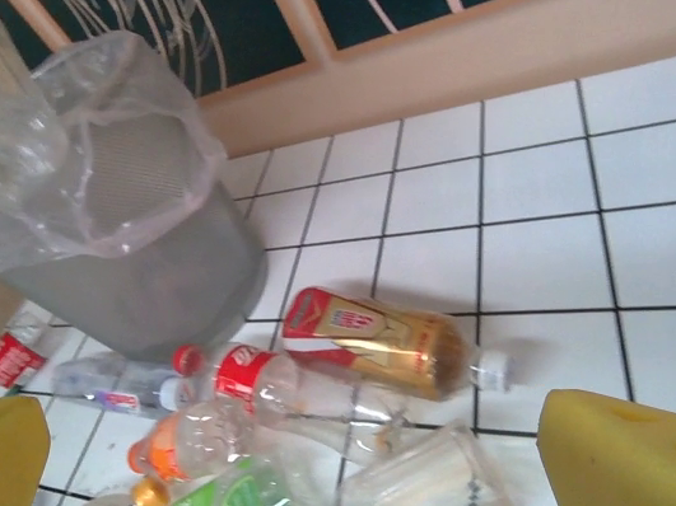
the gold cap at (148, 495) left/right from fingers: left 11 centimetres
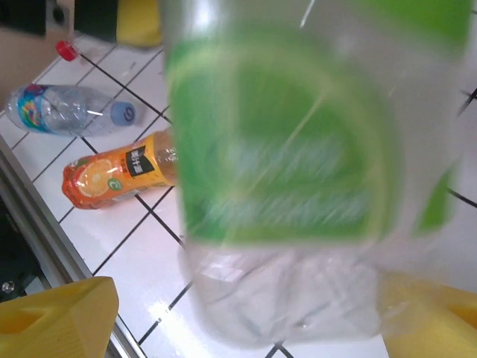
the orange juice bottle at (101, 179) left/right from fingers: left 15 centimetres
